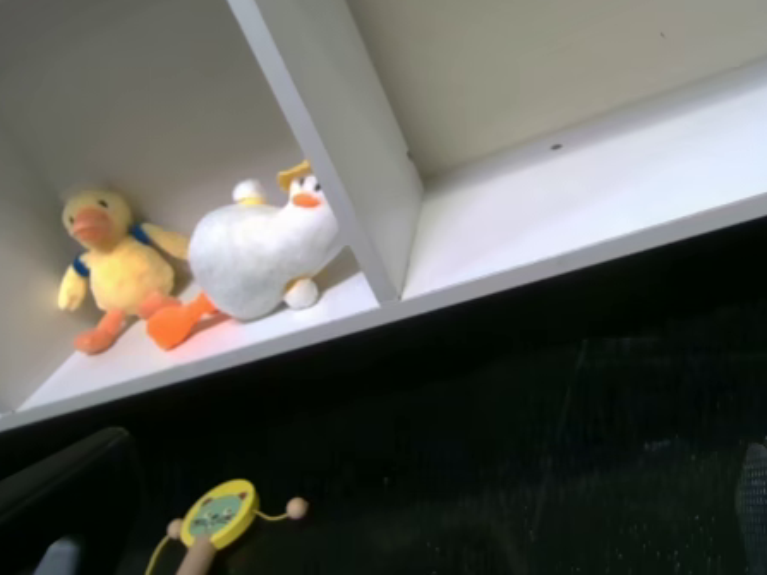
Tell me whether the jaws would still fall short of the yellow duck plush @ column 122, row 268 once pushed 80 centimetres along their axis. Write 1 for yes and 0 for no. 0
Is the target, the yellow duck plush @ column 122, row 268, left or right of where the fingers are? Left.
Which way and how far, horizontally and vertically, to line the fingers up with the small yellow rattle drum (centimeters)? Left by 11.6 centimetres, down by 21.5 centimetres.
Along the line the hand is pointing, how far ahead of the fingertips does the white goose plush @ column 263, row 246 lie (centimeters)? Around 23.9 centimetres.
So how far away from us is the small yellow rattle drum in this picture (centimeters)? Around 34.0 centimetres.
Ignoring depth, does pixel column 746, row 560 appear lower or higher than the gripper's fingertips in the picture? Lower.
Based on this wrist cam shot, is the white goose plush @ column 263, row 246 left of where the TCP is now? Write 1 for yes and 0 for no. 1
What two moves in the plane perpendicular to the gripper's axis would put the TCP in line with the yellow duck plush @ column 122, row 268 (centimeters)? Left by 23.4 centimetres, down by 13.4 centimetres.
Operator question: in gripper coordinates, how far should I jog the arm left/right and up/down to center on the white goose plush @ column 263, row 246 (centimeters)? Left by 9.3 centimetres, down by 7.3 centimetres.
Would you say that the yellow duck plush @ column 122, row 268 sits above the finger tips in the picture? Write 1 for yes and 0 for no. 1.
